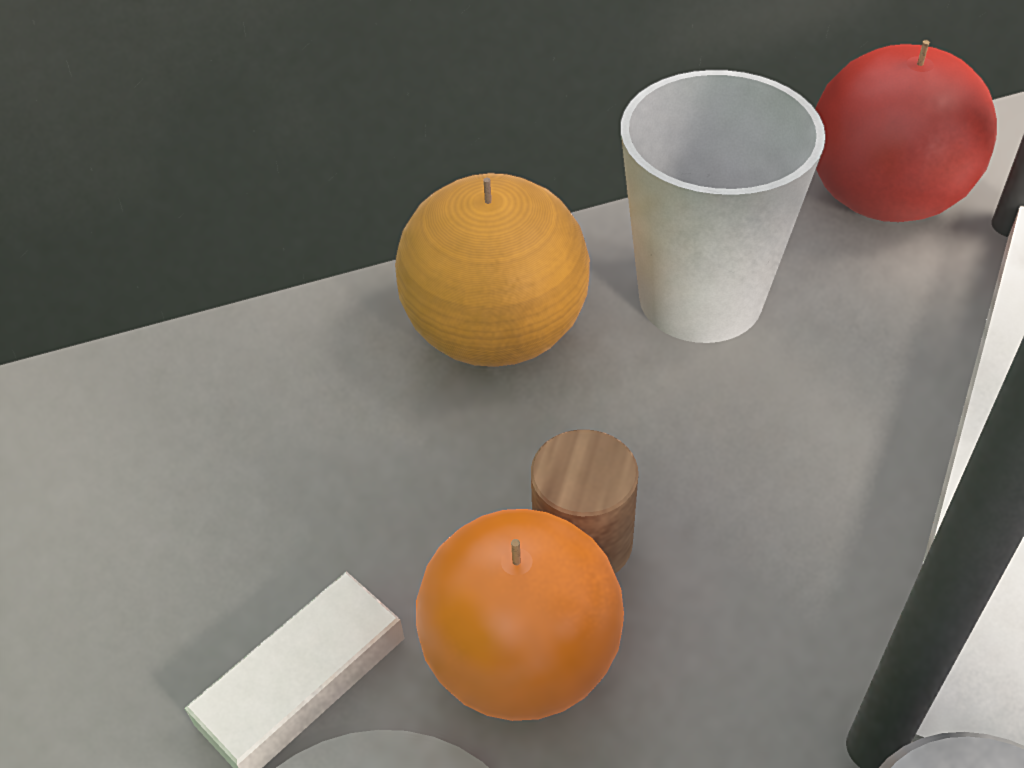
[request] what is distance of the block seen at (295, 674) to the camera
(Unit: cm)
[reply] 36.2
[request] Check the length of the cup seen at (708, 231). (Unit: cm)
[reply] 10.3
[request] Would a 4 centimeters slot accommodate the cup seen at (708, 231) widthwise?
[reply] no
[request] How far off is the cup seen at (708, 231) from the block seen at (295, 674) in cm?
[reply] 20.7
